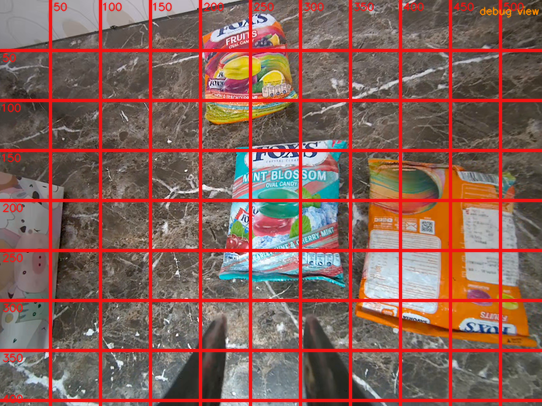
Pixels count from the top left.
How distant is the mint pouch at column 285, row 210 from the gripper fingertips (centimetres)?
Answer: 15.2
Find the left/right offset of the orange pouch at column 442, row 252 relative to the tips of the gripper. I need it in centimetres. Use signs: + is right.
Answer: 15.7
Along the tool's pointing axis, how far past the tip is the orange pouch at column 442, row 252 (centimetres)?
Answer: 9.4
